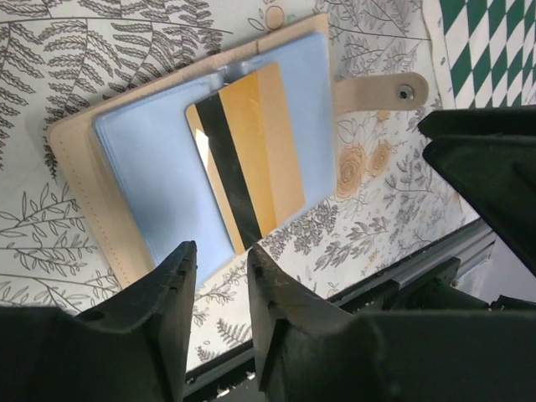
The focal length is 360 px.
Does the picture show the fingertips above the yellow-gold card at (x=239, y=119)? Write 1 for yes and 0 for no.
0
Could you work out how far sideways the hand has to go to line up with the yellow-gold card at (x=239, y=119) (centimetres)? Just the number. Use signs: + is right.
0.9
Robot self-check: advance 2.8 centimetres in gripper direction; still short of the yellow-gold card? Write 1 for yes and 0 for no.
1
